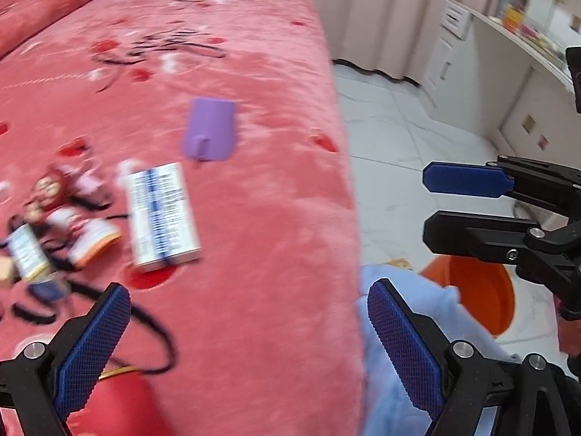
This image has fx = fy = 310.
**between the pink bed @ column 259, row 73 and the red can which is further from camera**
pink bed

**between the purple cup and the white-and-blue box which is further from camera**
purple cup

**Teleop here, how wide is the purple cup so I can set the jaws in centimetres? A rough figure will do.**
6

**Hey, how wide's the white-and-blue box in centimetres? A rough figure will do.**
6

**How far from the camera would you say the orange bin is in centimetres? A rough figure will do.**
56

